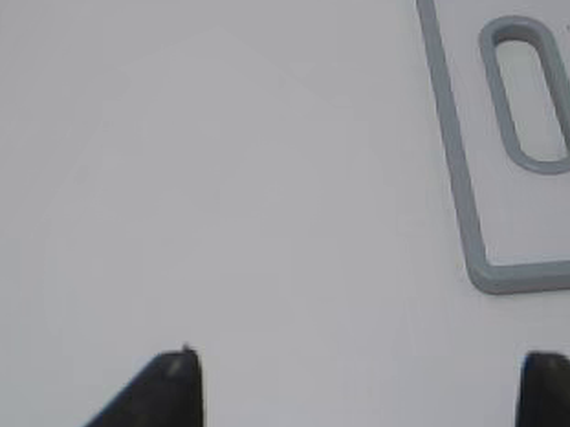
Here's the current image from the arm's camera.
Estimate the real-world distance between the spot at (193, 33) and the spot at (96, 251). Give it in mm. Around 153 mm
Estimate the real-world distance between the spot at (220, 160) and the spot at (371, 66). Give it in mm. Around 99 mm
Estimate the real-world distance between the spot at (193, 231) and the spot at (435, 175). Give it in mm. Around 119 mm
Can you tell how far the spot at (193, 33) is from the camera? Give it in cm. Around 51.2 cm
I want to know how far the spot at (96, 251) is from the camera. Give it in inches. Around 16.7 in
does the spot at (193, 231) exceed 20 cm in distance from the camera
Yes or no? Yes
